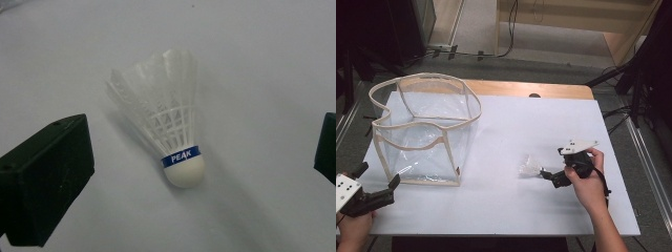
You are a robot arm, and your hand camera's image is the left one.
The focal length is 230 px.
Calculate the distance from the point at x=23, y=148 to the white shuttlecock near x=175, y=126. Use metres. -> 0.083 metres
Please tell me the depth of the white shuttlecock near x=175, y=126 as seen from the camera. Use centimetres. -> 13.7 centimetres
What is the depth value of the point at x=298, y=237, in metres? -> 0.133 metres
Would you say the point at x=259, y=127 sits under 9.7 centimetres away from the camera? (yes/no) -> No
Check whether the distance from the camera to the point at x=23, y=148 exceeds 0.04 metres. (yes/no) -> Yes
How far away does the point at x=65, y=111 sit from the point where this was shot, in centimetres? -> 18.9 centimetres
